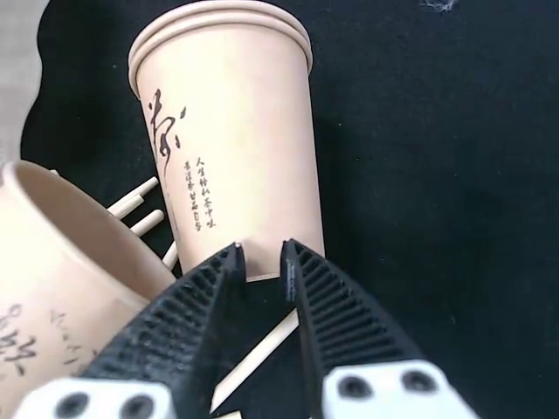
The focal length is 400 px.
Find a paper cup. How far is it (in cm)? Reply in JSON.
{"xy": [220, 69], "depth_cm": 12.3}
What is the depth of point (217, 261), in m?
0.110
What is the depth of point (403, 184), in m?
0.190
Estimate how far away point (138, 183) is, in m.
0.185
